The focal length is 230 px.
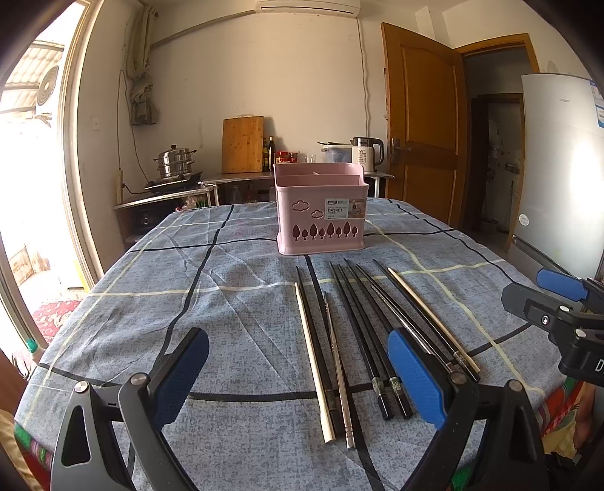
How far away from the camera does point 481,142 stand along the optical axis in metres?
2.10

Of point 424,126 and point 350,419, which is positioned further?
point 424,126

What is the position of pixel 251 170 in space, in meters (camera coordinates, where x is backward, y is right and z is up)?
(-1.583, -0.354, 0.690)

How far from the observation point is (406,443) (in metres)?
0.11

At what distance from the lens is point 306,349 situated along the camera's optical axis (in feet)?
0.66

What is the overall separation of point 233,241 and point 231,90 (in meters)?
1.63

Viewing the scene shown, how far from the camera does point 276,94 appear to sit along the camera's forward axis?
4.627 ft

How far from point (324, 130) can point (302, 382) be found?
181.7cm

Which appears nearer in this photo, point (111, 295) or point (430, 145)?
point (111, 295)

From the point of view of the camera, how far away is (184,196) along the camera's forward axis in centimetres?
131.9

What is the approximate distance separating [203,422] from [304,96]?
6.296ft

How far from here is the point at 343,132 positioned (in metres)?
1.59

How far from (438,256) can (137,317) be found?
45.9 centimetres

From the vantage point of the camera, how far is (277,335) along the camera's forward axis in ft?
0.71

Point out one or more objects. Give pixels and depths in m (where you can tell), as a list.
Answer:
- pink utensil basket [321, 212]: 0.353 m
- fridge [563, 166]
- blue checked tablecloth [233, 302]: 0.259 m
- steamer pot [175, 162]: 1.256 m

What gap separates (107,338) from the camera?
19.0 centimetres

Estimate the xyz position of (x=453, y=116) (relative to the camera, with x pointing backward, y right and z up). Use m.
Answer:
(-1.233, 1.203, 1.160)

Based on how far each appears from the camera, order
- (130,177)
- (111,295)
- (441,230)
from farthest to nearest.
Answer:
(130,177), (441,230), (111,295)
